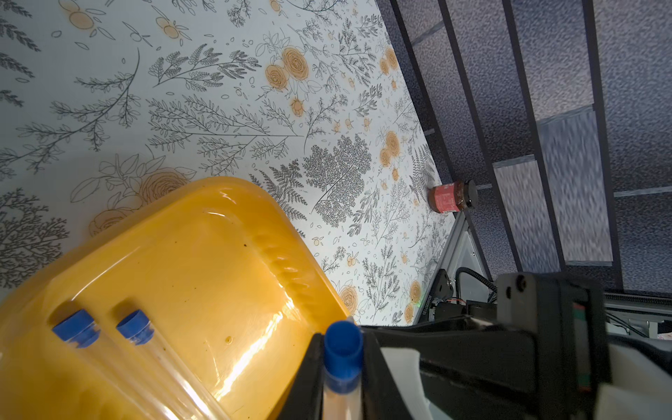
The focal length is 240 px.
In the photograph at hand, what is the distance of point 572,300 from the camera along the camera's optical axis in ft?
0.341

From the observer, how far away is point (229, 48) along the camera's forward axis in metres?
0.248

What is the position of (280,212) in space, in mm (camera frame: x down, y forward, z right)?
(3, 191, -48)

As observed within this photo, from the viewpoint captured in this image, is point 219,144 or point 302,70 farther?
point 302,70

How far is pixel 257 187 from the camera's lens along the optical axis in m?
0.180

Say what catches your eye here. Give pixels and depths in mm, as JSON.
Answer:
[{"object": "tray", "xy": [218, 261], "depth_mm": 216}, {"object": "desk", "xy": [182, 109], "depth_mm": 212}, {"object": "tube", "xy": [341, 366], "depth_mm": 81}]

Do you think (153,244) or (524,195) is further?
(524,195)

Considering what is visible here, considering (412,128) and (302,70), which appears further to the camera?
(412,128)

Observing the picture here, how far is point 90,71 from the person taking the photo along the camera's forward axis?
6.81 inches

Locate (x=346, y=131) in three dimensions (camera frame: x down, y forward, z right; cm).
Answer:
(-11.1, 36.2, 1.1)

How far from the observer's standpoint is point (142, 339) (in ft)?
0.550

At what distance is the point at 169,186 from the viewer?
199 millimetres

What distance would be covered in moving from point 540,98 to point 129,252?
2.102 ft

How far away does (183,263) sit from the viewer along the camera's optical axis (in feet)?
0.647

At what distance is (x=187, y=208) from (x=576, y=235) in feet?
2.456

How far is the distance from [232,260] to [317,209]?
11.9 cm

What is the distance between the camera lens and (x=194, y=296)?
20.0 cm

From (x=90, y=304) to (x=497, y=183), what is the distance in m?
0.698
